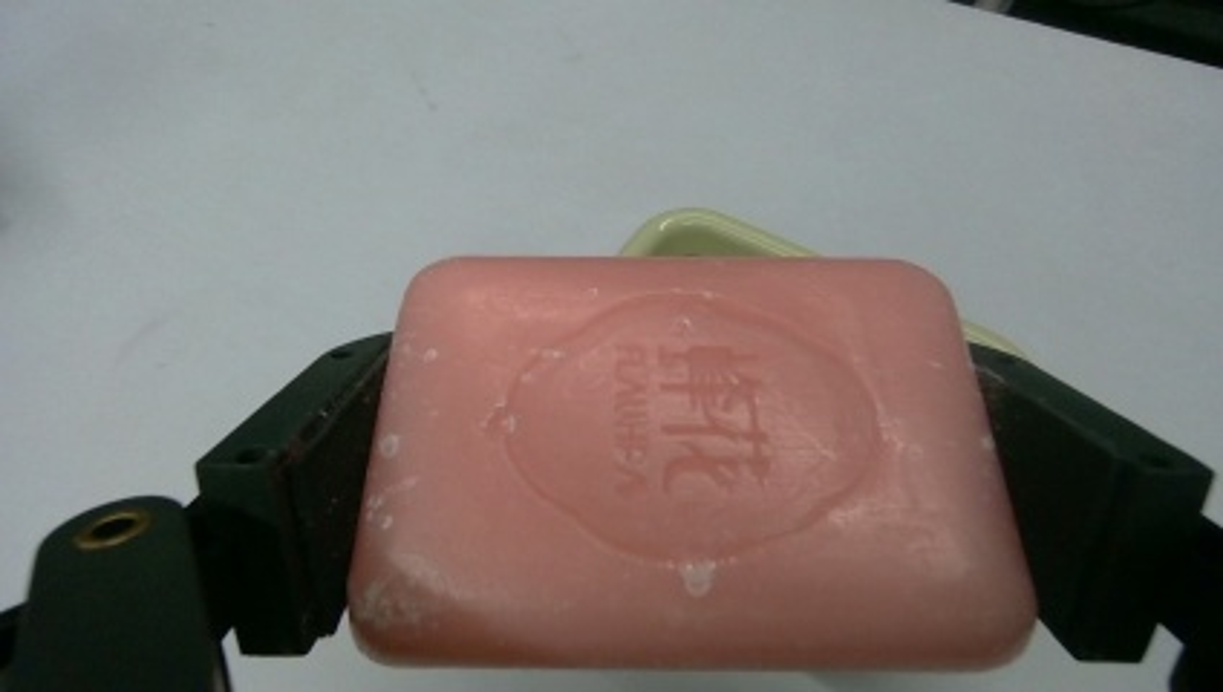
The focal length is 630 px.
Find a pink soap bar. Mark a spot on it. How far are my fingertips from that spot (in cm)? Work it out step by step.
Where the fingertips would meet: pixel (660, 382), depth ≈ 11.2 cm
Pink soap bar: pixel (685, 485), depth ≈ 6.9 cm
Ahead = object depth - fingertip depth = 6.9 - 11.2 = -4.3 cm
Right of the fingertips ≈ -0.1 cm
Down from the fingertips ≈ 0.9 cm
Total distance = √(ahead² + right² + down²) = √((-4.3)² + (-0.1)² + 0.9²) = 4.4 cm
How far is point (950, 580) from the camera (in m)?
0.064
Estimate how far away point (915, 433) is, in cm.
7.2
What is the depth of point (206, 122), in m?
0.294
